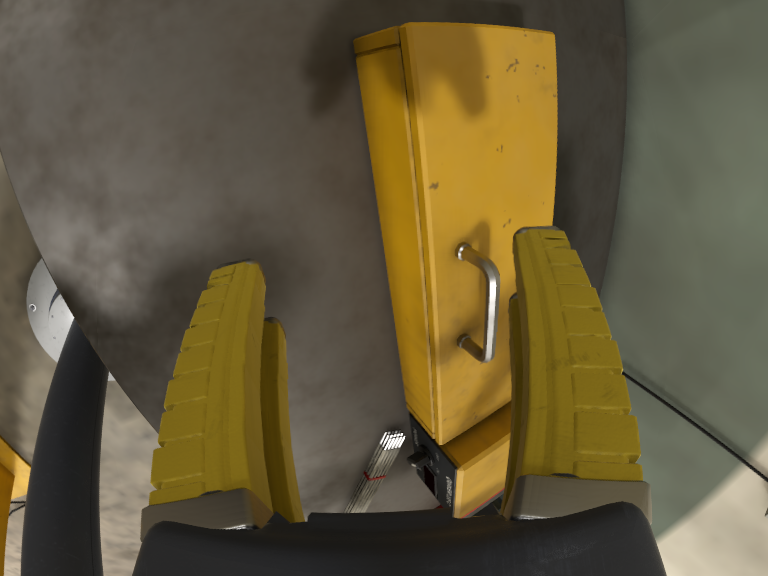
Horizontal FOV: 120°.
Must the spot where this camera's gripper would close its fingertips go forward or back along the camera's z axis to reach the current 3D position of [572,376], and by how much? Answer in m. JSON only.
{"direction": "back", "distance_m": 0.077}

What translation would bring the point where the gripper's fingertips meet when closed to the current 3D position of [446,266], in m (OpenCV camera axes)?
(0.049, -0.019, 0.153)

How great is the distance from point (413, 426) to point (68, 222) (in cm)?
48.5

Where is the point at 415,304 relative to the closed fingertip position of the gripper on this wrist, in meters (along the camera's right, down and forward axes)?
(0.028, 0.014, 0.202)

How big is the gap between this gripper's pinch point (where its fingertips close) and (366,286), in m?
0.232

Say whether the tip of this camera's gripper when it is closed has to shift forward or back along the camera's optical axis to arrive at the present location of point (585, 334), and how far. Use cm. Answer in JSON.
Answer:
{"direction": "back", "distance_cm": 6.7}

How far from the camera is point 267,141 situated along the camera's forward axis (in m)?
0.265

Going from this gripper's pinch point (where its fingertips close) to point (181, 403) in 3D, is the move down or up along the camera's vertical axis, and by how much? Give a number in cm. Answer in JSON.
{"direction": "down", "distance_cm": 2.7}

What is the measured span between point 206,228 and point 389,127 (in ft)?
0.547

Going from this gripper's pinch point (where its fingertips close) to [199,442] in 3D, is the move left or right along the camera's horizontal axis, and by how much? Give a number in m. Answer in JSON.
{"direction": "left", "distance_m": 0.042}

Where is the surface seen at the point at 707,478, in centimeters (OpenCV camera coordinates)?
(71.7, 42.2, 50.6)

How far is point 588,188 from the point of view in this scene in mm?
508

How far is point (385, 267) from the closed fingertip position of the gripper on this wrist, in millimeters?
234

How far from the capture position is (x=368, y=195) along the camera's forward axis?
332 mm

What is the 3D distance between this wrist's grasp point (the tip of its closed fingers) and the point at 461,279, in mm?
182

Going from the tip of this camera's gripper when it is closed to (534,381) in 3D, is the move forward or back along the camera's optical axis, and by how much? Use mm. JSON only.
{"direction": "back", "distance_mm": 74}

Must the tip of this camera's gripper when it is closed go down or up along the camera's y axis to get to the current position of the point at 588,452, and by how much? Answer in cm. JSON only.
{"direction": "down", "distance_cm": 2.8}

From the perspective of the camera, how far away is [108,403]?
43.10 inches

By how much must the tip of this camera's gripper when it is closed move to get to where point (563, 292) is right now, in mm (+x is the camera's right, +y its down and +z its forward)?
(48, 0, -53)

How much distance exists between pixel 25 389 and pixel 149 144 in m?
1.441
